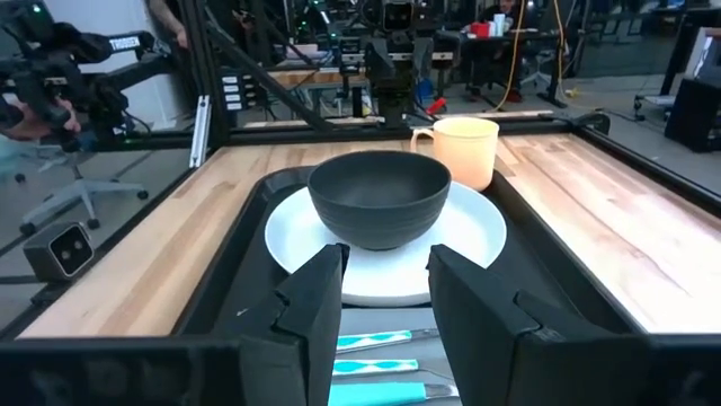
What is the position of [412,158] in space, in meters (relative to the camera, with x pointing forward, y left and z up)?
(0.428, -0.063, 0.051)

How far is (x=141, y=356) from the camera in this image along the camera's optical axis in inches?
1.33

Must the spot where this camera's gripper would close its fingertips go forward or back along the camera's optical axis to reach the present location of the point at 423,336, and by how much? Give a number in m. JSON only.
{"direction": "forward", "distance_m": 0.170}

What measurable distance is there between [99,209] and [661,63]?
20.275 ft

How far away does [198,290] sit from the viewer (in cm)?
33.2

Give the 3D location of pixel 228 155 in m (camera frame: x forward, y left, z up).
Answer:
(0.719, 0.256, 0.092)

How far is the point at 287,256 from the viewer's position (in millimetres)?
378

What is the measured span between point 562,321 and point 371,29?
1.827 ft

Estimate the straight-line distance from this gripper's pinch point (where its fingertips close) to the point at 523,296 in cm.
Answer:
4.2

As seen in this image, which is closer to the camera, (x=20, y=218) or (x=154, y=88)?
(x=20, y=218)

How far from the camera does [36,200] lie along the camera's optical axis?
2.631 metres

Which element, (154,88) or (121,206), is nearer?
(121,206)

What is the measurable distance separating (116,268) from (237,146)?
412mm

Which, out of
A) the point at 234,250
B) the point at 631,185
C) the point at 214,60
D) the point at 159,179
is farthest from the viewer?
the point at 159,179

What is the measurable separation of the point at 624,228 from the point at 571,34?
5.143 m

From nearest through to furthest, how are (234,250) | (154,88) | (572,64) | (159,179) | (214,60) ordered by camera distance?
(234,250), (214,60), (159,179), (154,88), (572,64)

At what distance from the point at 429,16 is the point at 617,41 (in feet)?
17.393

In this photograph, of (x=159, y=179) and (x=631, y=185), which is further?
(x=159, y=179)

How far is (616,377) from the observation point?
0.042 m

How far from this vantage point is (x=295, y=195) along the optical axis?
0.471 m

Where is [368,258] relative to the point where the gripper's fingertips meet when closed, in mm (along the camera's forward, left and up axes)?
(259, 0, -38)

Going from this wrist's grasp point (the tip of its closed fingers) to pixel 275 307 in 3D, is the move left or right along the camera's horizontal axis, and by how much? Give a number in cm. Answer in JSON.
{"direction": "left", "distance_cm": 2.6}

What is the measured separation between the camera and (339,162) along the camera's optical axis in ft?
1.409

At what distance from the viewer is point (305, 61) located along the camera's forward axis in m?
1.901

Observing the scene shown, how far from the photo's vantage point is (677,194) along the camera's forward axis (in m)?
0.485

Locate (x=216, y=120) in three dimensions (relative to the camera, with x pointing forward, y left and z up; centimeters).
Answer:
(74.3, 28.8, 16.6)

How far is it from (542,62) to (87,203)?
4.873 m
